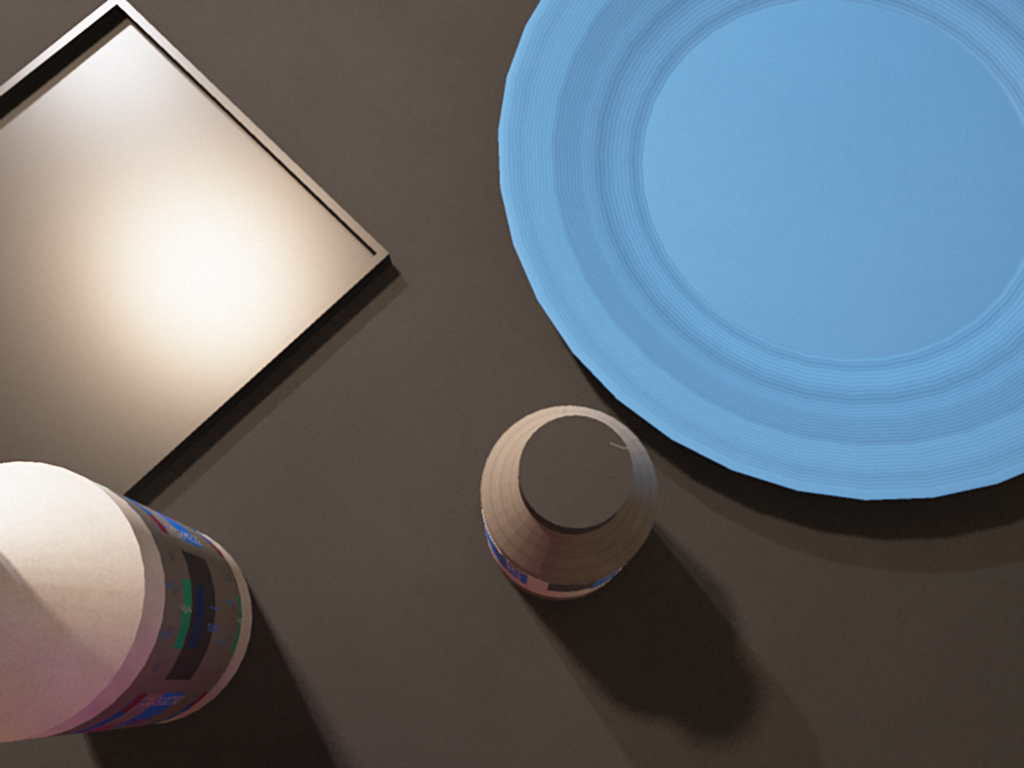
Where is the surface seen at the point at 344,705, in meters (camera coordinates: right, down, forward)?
(-0.057, 0.110, 0.369)

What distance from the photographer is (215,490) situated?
1.274 feet

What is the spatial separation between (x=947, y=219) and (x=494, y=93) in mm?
182

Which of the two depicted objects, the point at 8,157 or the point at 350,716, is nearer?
the point at 350,716

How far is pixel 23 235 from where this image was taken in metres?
0.411

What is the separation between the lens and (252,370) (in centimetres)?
38.9

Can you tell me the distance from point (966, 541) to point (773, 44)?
20.5cm

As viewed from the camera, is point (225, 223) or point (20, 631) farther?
point (225, 223)

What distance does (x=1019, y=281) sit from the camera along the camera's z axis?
1.327ft

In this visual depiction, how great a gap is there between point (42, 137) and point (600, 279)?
225mm

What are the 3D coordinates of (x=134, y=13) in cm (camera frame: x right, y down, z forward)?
(-14.9, -14.7, 42.8)

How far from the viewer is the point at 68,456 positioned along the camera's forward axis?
389 millimetres

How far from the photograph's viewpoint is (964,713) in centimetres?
36.8

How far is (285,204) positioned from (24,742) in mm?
211

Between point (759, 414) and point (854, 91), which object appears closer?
point (759, 414)

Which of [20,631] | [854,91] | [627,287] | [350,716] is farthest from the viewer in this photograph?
[854,91]

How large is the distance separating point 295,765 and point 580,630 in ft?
0.348

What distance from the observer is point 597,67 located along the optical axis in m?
0.420

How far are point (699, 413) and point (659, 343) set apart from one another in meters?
0.030

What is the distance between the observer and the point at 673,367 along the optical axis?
0.385 meters

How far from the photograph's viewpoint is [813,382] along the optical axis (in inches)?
15.40

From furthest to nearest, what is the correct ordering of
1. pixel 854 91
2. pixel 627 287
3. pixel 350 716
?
pixel 854 91
pixel 627 287
pixel 350 716

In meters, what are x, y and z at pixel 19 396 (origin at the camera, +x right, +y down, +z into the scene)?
(-0.179, 0.005, 0.395)
